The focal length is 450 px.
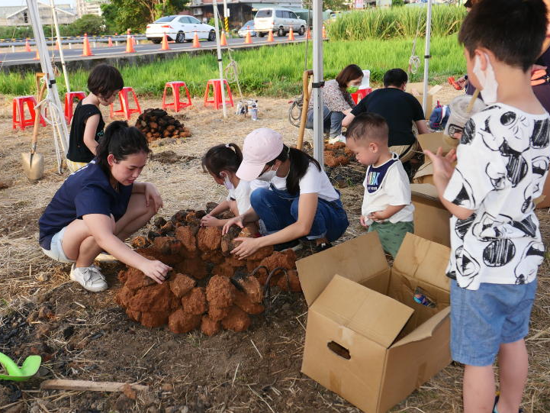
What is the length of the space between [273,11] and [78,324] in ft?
77.9

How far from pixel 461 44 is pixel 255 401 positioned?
1.54 meters

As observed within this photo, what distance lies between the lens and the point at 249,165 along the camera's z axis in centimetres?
243

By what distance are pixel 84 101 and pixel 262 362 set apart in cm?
279

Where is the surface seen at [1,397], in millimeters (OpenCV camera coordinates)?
(-1153, 805, 1845)

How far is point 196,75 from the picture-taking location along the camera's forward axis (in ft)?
35.8

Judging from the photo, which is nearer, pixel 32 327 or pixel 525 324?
pixel 525 324

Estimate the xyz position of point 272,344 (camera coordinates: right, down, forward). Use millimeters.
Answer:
(-13, 671, 2207)

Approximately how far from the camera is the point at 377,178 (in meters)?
2.69

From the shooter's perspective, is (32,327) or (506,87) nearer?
(506,87)

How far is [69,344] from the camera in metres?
2.20

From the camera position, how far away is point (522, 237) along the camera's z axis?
142 centimetres

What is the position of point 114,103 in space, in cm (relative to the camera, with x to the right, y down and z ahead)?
(-347, -223, 962)

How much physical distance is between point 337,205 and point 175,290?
1235 millimetres

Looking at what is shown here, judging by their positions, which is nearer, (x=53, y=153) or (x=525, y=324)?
(x=525, y=324)

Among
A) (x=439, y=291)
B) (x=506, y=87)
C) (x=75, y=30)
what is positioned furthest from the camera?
(x=75, y=30)

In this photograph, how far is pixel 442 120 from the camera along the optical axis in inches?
223

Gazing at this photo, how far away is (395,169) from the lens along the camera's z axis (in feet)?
8.59

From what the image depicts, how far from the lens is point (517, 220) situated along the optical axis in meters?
1.41

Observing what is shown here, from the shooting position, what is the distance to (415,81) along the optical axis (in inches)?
423

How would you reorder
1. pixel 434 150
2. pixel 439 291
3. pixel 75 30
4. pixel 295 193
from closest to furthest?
pixel 439 291 < pixel 295 193 < pixel 434 150 < pixel 75 30

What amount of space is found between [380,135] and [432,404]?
142cm

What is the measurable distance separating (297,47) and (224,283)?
1308 centimetres
